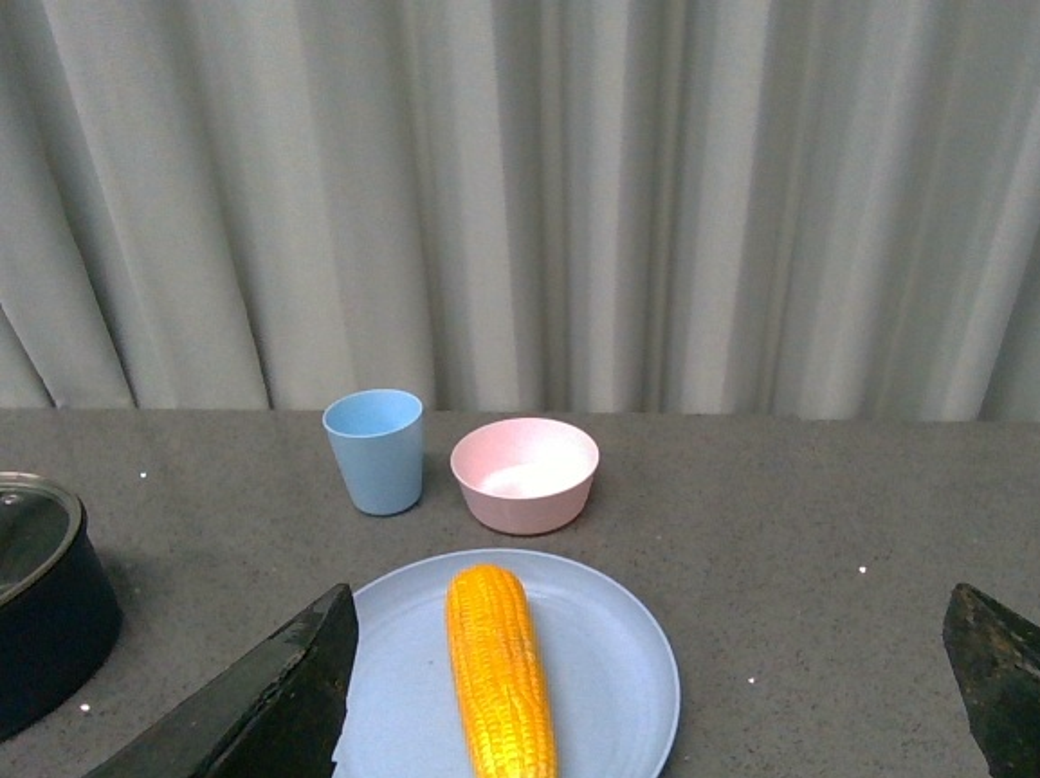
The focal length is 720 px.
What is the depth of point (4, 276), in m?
0.662
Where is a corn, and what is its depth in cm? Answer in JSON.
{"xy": [498, 685], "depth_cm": 37.7}
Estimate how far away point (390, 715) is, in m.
0.407
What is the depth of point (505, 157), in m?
0.614
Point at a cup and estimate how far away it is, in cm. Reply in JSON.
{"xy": [377, 449], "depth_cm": 54.1}
